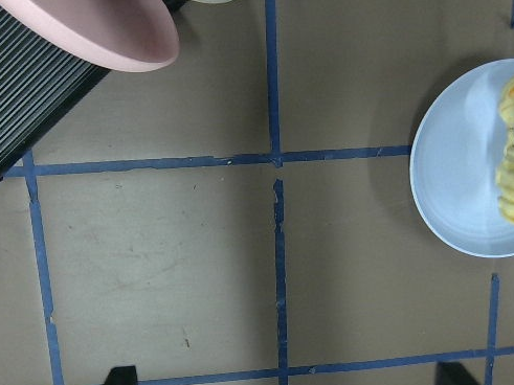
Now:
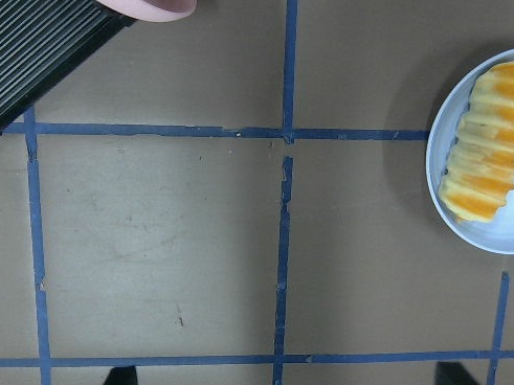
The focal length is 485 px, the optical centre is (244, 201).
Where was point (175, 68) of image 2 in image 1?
[164, 104]
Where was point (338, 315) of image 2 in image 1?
[337, 326]
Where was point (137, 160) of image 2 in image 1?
[134, 193]
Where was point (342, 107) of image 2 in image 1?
[327, 128]
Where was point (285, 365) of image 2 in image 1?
[290, 377]
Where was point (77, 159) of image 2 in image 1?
[77, 197]
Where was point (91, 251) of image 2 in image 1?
[96, 283]
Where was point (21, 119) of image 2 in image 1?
[20, 163]
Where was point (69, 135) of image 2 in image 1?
[67, 175]
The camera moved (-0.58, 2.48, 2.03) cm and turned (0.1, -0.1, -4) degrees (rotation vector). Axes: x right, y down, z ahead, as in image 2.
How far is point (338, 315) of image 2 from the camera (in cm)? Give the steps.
Same point in image 1: (337, 326)
Lens distortion: small
Without the rotation = (337, 326) rotated by (-0.1, 0.1, 4) degrees = (329, 333)
Shift in y = 333 - 315 = 18 px
Pixels from centre = 333 - 201 = 132 px
Depth = (focal length × move down - pixels from centre × move ahead) / shift = (485 × 2.48 - 132 × 2.03) / 18 = (1202.8 - 267.96) / 18 = 934.84 / 18 = 51.9 cm
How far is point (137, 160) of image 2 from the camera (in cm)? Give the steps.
Same point in image 1: (134, 193)
Lens distortion: small
Without the rotation = (134, 193) rotated by (-0.1, 0.1, 4) degrees = (136, 186)
Shift in y = 186 - 160 = 26 px
Pixels from centre = 186 - 201 = -15 px
Depth = (focal length × move down - pixels from centre × move ahead) / shift = (485 × 2.48 - (-15) × 2.03) / 26 = (1202.8 - (-30.45)) / 26 = 1233.25 / 26 = 47.4 cm
